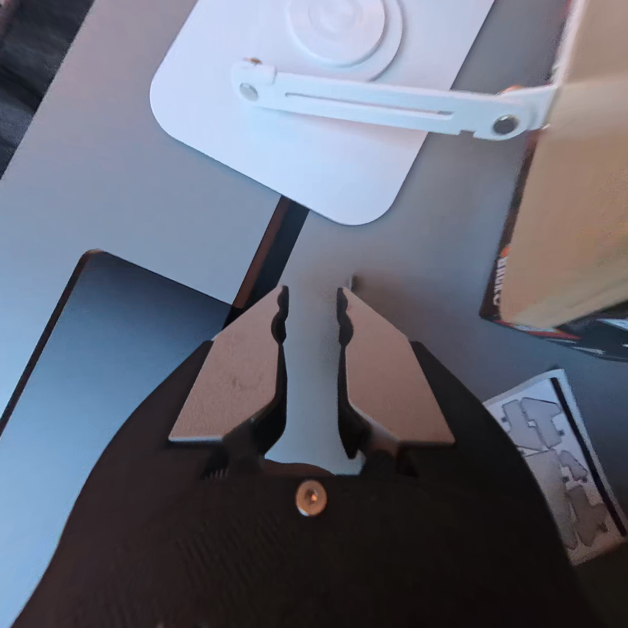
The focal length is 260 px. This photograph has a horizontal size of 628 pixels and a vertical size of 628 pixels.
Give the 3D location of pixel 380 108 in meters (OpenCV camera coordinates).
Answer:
(0.034, -0.105, 0.134)

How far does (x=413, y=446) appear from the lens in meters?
0.062

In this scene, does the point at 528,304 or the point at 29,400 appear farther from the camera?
the point at 29,400

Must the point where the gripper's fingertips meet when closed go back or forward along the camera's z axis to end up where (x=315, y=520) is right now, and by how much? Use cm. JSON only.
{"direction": "back", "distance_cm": 10.5}

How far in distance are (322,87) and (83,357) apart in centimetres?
20.4

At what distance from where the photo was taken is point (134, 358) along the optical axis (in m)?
0.162

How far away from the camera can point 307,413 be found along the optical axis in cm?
16.8

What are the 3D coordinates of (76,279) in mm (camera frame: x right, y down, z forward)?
(-146, -21, 162)

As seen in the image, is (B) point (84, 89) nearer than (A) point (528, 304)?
No

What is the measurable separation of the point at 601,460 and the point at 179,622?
25.9 cm

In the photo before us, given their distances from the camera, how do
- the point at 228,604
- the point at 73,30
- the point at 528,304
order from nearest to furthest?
the point at 228,604 < the point at 528,304 < the point at 73,30

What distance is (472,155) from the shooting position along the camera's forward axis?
17.8cm

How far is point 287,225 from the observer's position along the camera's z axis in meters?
0.170

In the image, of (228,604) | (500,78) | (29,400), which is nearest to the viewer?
(228,604)

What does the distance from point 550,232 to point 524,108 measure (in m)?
0.091

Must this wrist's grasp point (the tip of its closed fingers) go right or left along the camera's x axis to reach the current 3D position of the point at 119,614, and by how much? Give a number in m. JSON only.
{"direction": "left", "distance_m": 0.027}

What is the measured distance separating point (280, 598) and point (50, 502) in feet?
0.670

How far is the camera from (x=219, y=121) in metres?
0.167

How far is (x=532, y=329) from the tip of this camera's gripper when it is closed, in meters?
0.134

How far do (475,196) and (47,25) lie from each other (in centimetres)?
156.8

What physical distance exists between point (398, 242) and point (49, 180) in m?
0.222

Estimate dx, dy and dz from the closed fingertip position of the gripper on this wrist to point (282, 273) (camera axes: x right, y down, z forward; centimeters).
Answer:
(-2.0, -1.1, 1.7)

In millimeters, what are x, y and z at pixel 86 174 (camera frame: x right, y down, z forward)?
(-141, -87, 164)

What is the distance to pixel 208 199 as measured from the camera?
16.8 cm

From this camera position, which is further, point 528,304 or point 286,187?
point 286,187

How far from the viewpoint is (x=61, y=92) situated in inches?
6.46

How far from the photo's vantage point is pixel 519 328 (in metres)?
0.167
